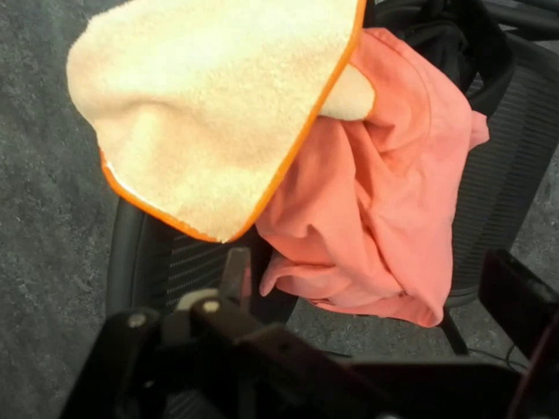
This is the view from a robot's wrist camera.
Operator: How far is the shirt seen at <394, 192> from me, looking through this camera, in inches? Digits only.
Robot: 12.4
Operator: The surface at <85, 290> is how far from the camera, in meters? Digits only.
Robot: 1.366
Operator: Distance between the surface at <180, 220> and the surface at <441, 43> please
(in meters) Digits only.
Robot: 0.448
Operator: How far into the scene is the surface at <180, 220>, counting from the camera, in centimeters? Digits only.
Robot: 23.6
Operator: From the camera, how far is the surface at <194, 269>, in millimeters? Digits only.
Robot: 304
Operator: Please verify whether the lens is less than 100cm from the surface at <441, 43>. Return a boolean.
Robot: True
